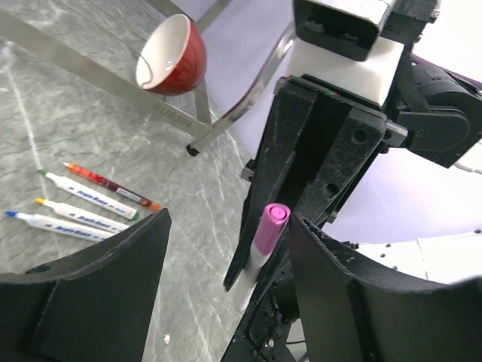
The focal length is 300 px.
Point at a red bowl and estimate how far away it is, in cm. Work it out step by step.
Location: (183, 71)
Edge pixels: (158, 93), (193, 22)
Apparent size = √((193 - 158)² + (93 - 22)²) = 79 px
Physical size ≈ 10.3 cm
Distance from the camera = focal length · physical size / apparent size = 300 · 10.3 / 79 = 39.1 cm
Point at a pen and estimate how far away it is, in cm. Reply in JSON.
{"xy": [76, 169], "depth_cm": 31.9}
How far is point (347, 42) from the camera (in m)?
0.14
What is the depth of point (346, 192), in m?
0.19
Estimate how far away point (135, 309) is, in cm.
10.4
